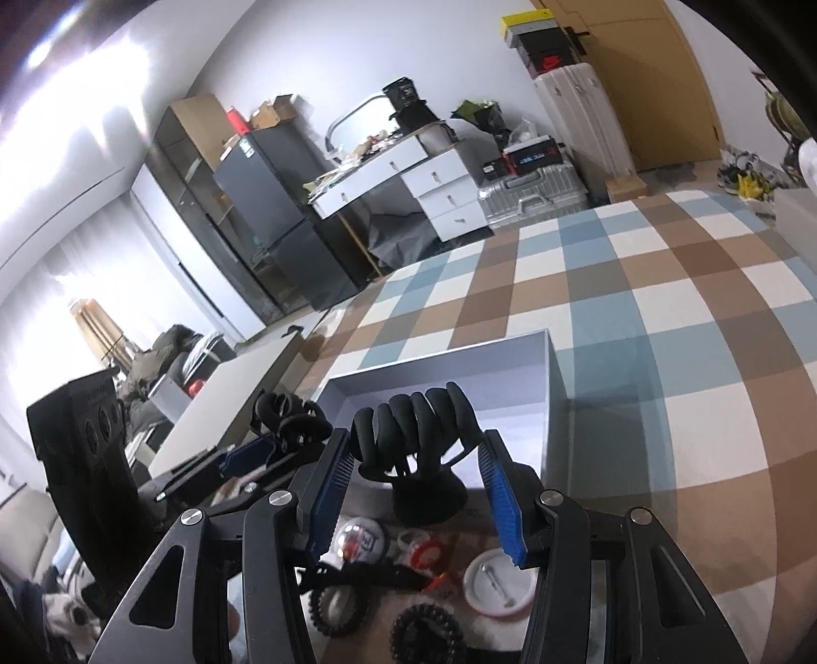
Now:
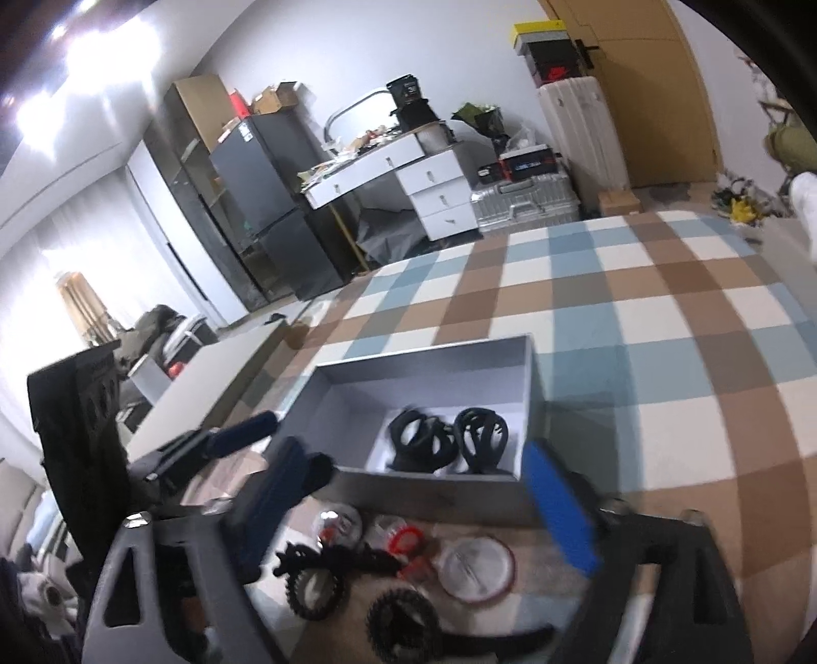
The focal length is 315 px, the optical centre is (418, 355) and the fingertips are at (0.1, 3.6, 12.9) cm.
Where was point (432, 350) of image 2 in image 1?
[449, 354]
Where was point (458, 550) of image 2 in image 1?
[485, 563]
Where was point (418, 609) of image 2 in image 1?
[443, 625]
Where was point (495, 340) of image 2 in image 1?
[512, 338]
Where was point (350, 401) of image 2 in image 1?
[367, 411]
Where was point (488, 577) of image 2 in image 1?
[516, 589]
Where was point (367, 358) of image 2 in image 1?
[383, 366]
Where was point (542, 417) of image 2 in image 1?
[565, 416]
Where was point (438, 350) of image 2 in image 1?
[455, 353]
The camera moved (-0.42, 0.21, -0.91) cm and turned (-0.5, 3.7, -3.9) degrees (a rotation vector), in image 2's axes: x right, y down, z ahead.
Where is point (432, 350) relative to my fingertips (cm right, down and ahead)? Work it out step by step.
In image 1: (449, 354)
Lens distortion: small
Without the rotation = (449, 354) rotated by (0.5, -3.7, 3.9) degrees = (429, 353)
Parallax in x = 429 - 432 = -3 px, too small to triangulate
Depth by eye ≈ 21.3 cm
Right of the camera = (x - centre x) · depth / focal length = (432 - 418) · 21.3 / 315 = 0.9 cm
Down from the camera = (y - centre y) · depth / focal length = (350 - 355) · 21.3 / 315 = -0.3 cm
Offset = (right, down, depth) - fingertips = (0.9, -0.3, 21.3) - (0.1, 3.6, 12.9) = (0.8, -3.9, 8.4) cm
Between the fingers? no
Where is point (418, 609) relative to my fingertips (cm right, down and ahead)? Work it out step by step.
In image 1: (443, 625)
Lens distortion: too large to triangulate
Depth by eye ≈ 12.2 cm
Right of the camera ≈ 0.0 cm
Down from the camera ≈ 13.0 cm
Offset = (right, down, depth) - fingertips = (0.0, 13.0, 12.2) - (0.1, 3.6, 12.9) = (-0.1, 9.4, -0.7) cm
Between the fingers? no
